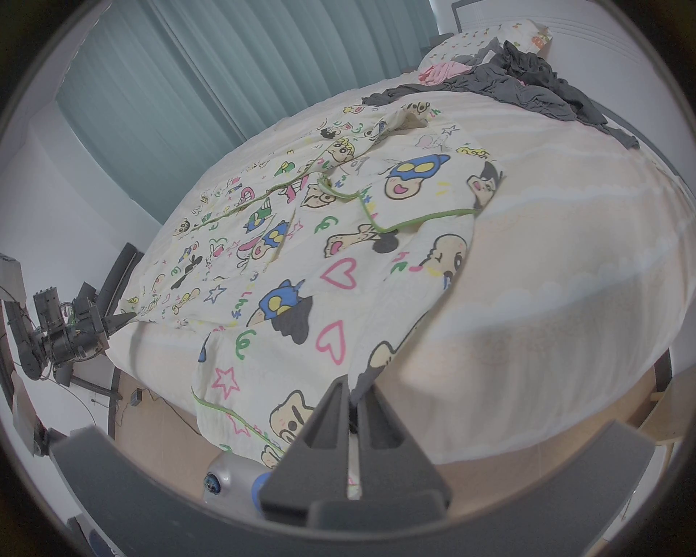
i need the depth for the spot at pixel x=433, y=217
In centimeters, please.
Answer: About 11.6 cm.
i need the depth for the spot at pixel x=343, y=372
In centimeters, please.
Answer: About 9.2 cm.
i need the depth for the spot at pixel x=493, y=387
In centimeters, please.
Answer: About 6.9 cm.
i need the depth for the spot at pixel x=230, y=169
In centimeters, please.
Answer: About 59.0 cm.
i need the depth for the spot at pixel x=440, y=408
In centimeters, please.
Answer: About 7.4 cm.
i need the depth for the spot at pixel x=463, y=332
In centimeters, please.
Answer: About 8.4 cm.
